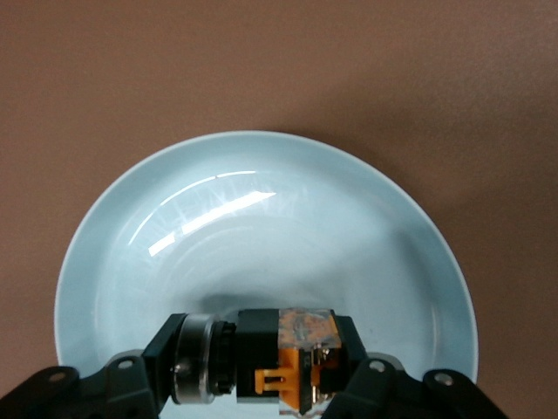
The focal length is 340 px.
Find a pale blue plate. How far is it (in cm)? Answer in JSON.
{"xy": [229, 222], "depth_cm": 15.4}
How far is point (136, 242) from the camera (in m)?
0.160
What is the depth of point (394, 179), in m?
0.149
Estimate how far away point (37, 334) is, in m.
0.182
